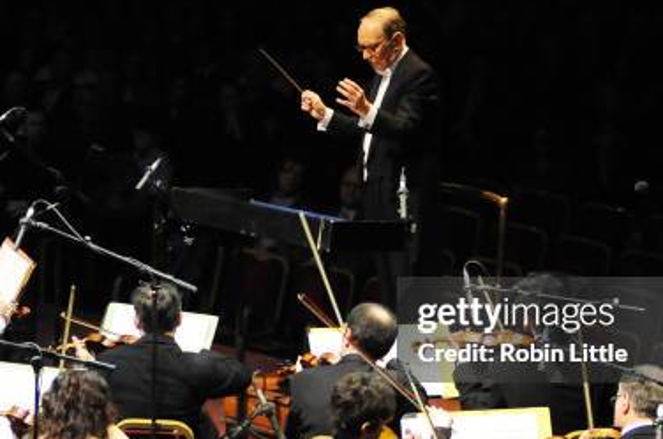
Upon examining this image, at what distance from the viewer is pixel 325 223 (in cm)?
1518

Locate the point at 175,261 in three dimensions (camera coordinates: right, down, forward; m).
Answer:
(-0.85, 0.23, 19.68)

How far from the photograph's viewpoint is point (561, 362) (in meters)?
15.0

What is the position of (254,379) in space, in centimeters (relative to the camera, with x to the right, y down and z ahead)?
(-34, 71, 1606)

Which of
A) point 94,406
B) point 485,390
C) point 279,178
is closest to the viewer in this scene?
point 94,406

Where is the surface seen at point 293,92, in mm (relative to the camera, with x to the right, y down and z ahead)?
(-257, -859, 24450)

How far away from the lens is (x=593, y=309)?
16.0m

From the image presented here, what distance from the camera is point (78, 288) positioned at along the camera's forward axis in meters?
22.7

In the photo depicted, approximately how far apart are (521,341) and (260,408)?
4.73 feet

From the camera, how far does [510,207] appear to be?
21.2 metres

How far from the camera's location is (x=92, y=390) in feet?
39.3

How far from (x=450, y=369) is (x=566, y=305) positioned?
661 millimetres

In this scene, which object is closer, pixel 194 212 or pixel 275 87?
pixel 194 212

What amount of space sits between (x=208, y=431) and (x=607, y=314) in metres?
2.44

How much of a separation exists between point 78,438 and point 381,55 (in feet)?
14.7

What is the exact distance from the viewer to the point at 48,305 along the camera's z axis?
22518 millimetres

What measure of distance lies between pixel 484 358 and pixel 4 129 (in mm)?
3706

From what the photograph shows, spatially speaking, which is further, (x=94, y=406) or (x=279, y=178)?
(x=279, y=178)

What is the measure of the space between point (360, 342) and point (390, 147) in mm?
2199

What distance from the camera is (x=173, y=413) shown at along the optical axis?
45.5ft

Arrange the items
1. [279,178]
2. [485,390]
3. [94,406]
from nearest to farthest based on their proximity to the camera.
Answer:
[94,406]
[485,390]
[279,178]

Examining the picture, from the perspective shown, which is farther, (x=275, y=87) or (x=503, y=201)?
(x=275, y=87)

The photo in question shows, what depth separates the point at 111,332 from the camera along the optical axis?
15.7 metres
